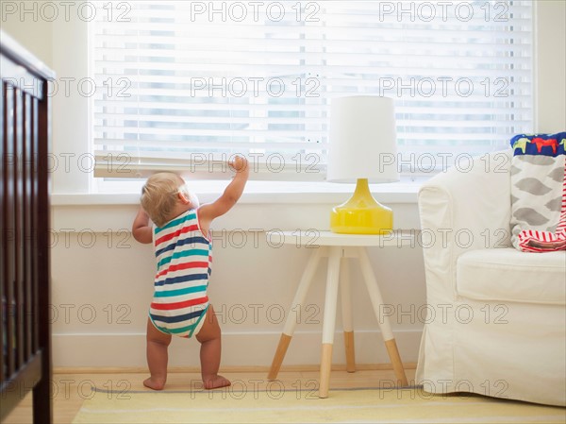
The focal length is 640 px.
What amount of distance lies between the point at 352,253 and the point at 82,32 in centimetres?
122

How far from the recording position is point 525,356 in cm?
174

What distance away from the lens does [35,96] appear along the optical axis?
4.57 feet

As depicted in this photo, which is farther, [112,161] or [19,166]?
[112,161]

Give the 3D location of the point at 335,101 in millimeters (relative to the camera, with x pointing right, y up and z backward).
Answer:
(169, 357, -2088)

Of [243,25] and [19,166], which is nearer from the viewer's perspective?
[19,166]

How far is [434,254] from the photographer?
6.18 feet

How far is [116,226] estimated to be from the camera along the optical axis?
7.41 ft

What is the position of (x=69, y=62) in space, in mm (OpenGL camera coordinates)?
(-752, 524, -2270)

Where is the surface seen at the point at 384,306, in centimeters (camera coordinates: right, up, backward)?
(33, -31, -212)

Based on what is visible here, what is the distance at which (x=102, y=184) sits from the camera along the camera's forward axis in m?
2.38

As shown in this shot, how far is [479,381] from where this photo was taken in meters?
1.82

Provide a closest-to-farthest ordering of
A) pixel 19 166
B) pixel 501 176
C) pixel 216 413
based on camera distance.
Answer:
pixel 19 166, pixel 216 413, pixel 501 176

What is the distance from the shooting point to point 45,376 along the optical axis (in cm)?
144

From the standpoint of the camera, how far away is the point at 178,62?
236 cm

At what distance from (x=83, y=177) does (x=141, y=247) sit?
32 centimetres

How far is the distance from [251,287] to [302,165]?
49 centimetres

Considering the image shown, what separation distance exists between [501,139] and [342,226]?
873 mm

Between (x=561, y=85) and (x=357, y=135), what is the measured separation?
0.95m

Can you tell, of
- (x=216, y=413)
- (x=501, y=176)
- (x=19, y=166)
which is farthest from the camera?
(x=501, y=176)

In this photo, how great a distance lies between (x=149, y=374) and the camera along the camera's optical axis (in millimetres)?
2219

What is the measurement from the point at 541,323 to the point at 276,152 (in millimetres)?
1112
